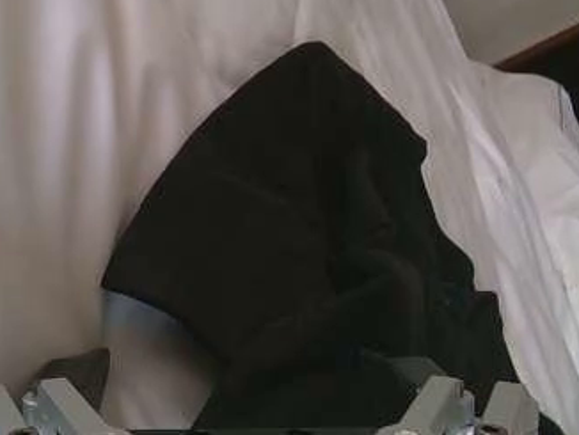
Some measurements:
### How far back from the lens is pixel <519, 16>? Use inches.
142.8 inches

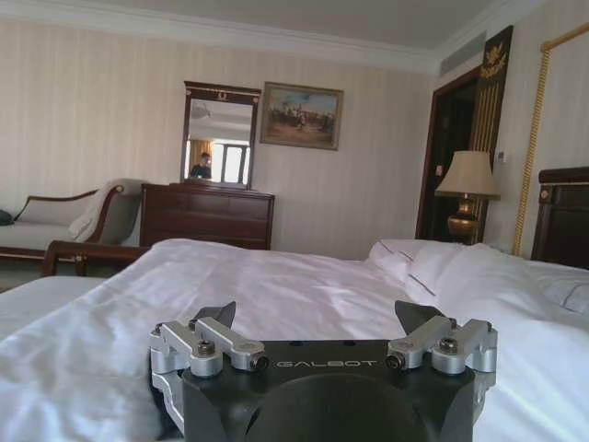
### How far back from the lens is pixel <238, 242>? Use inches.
128.4 inches

